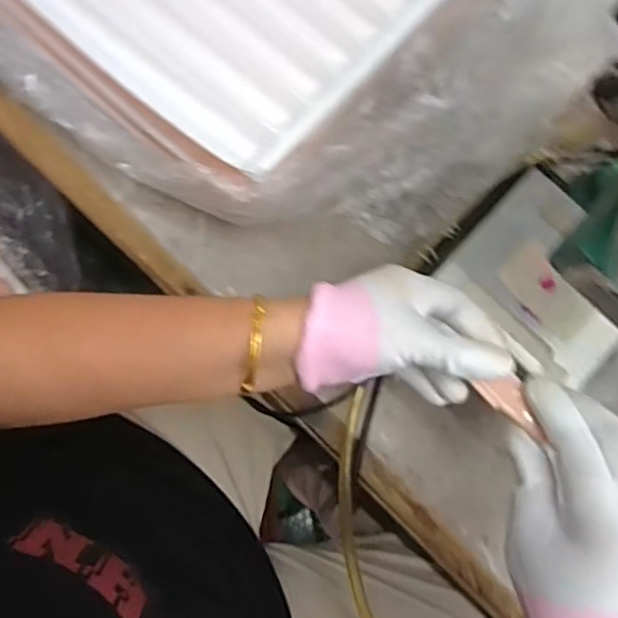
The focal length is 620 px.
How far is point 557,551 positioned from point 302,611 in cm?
26.4

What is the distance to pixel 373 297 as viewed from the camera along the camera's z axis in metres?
0.367

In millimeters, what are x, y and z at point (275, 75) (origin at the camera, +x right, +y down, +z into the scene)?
(-25, -155, 383)

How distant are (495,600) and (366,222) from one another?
274mm

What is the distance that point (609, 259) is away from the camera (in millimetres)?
309

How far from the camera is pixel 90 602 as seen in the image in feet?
0.862

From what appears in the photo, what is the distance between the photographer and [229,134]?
370 millimetres

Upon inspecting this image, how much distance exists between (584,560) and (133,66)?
36.8cm

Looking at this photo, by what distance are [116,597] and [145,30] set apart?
0.319 meters

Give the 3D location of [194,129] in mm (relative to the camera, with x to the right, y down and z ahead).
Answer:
(-74, -115, 368)

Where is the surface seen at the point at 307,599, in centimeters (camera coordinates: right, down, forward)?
(-0.9, 23.2, 55.2)

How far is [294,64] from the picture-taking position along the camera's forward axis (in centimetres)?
38.7

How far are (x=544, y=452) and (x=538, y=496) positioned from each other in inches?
0.91

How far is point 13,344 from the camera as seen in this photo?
12.78 inches

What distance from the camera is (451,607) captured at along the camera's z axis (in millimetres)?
601

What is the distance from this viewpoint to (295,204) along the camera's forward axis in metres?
0.431

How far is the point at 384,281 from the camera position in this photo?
0.380 metres
